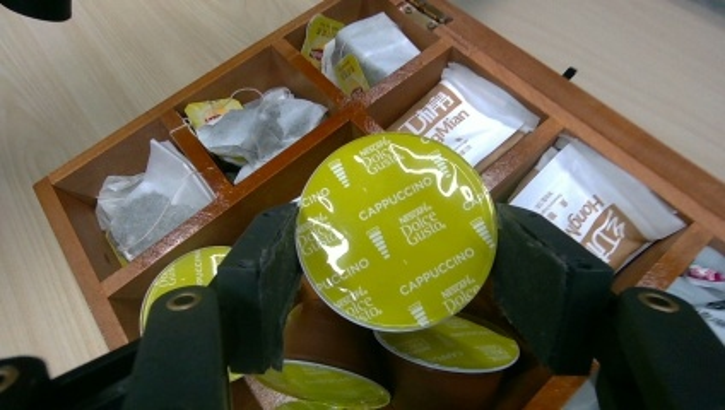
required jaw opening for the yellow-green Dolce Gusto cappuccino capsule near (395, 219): 5 centimeters
